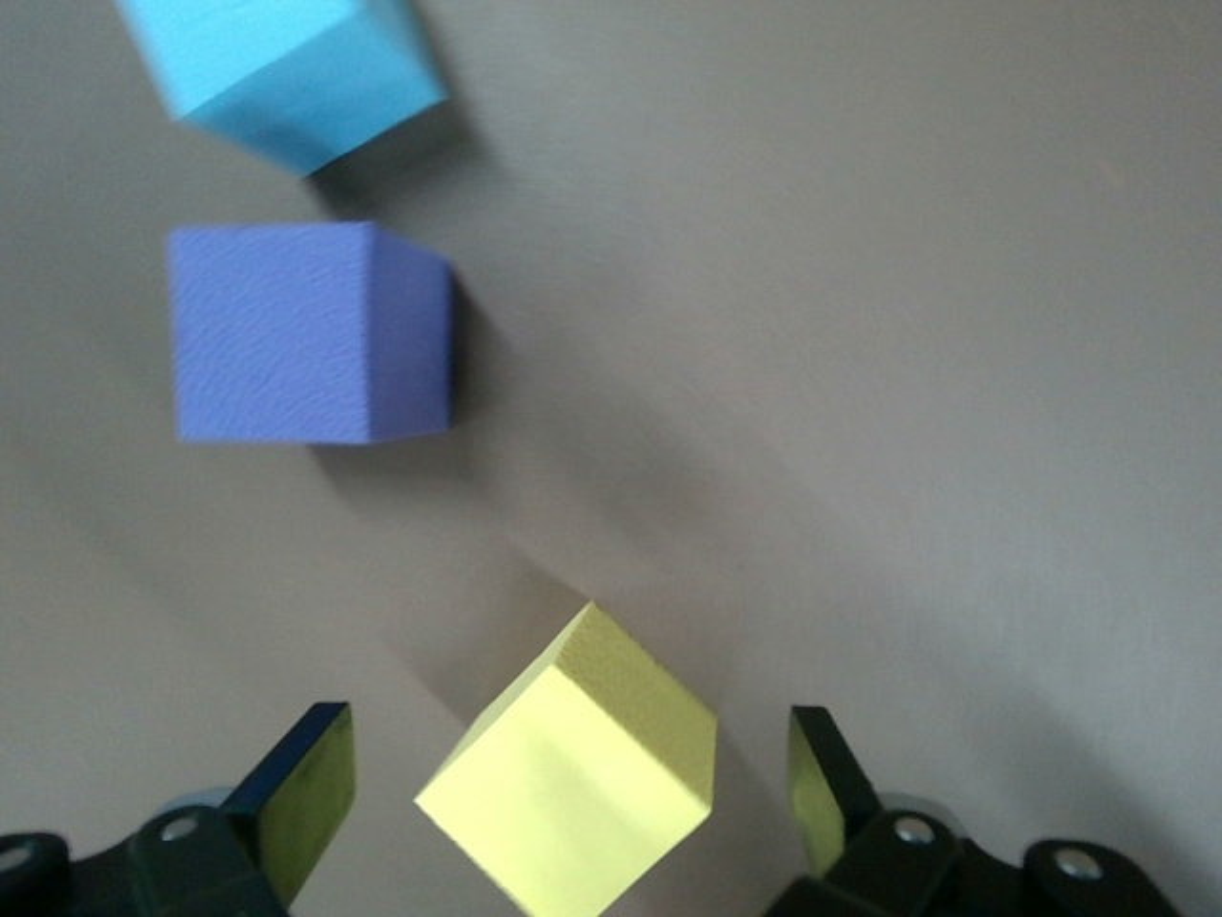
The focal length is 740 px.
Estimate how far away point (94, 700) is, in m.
0.298
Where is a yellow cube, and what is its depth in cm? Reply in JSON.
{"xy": [568, 786], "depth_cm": 20.7}
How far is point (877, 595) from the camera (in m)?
0.246
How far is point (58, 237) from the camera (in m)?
0.280
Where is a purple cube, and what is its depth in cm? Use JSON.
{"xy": [306, 333], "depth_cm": 20.3}
